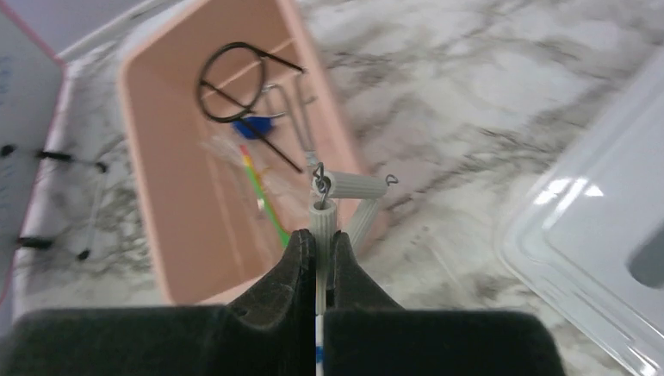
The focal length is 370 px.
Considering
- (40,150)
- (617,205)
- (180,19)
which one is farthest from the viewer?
(40,150)

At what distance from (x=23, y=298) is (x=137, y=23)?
1.684 feet

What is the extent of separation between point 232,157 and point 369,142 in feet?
0.595

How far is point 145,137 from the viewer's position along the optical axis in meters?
0.391

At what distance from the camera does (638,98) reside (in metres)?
0.319

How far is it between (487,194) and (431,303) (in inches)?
4.87

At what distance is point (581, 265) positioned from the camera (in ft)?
1.038

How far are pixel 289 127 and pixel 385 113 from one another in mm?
123

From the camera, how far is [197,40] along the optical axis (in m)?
0.405

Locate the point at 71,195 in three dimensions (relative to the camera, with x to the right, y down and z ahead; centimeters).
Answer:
(-44.4, 1.3, 63.7)

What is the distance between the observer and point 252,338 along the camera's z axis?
4.3 cm

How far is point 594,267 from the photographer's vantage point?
12.29 inches

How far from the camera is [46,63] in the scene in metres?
0.575

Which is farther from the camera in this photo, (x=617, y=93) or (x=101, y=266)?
(x=101, y=266)

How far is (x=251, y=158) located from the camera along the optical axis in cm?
48.3

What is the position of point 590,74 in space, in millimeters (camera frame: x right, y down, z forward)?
(247, -108, 349)

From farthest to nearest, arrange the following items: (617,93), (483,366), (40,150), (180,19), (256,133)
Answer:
(40,150), (256,133), (180,19), (617,93), (483,366)

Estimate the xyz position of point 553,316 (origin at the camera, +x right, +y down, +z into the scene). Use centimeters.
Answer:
(20.1, 11.7, 33.1)

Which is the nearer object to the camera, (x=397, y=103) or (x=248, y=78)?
(x=397, y=103)

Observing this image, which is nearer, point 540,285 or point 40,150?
point 540,285

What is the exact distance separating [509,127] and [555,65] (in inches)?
2.89

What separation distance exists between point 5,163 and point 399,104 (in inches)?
21.74

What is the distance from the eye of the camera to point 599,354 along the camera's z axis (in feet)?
1.028
